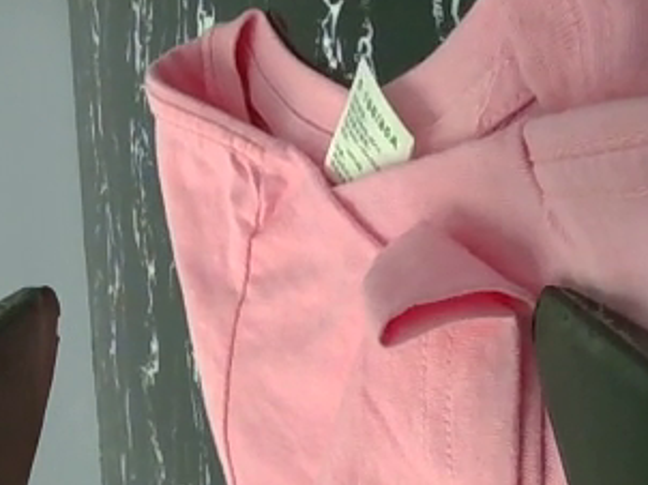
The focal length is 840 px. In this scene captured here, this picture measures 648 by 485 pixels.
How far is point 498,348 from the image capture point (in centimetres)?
15.5

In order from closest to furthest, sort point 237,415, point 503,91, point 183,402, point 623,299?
point 623,299 → point 503,91 → point 237,415 → point 183,402

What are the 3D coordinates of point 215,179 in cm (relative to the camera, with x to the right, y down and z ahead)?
(-3.3, -1.9, 25.1)

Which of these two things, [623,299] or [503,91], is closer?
[623,299]

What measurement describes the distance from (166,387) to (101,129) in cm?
19.8

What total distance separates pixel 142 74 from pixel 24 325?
1.101ft

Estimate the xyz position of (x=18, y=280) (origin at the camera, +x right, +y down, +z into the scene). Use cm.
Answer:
(-26.5, 3.2, 72.5)

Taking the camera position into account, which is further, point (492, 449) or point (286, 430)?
point (286, 430)

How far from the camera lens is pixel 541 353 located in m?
0.149

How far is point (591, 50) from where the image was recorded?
0.128m

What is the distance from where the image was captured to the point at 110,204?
0.579 meters

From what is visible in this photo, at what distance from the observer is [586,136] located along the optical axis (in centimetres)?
12.3

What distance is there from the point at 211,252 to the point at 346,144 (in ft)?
0.246

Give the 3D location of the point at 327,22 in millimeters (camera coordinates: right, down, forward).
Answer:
(1, -62, 233)

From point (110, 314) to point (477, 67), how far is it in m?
0.512

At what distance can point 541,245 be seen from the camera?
5.68 inches

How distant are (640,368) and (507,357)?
4.8 centimetres

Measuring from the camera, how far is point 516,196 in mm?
148

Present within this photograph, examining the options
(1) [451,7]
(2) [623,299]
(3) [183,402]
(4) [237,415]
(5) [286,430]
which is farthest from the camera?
(3) [183,402]

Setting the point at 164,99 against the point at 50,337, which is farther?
the point at 164,99

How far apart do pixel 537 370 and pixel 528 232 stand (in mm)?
25

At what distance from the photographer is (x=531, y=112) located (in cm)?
14.7

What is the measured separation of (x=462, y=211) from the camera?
16.2 centimetres
